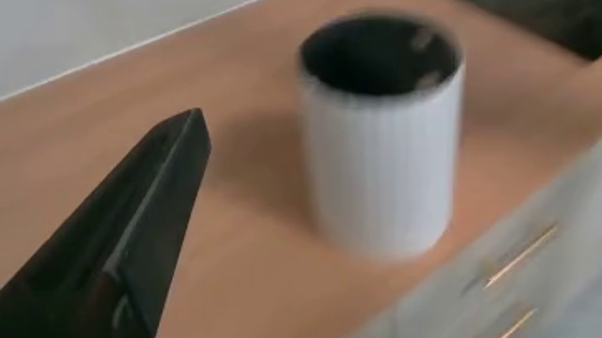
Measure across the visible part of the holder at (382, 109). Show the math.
Actual size ≈ 22.8 cm
Edges: (382, 12), (382, 259)
Apparent size = 259 − 12 = 247 px
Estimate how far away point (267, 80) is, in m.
0.76
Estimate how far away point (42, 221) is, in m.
0.57
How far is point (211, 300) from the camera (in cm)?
50.2
